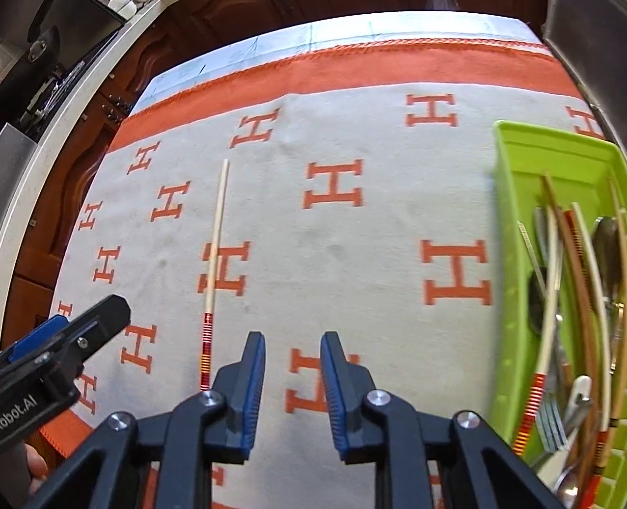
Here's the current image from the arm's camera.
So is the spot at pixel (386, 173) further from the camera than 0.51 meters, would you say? no
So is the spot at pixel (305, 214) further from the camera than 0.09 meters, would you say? yes
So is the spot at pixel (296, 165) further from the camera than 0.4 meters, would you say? no
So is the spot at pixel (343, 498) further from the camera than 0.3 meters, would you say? no
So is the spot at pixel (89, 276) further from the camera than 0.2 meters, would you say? yes
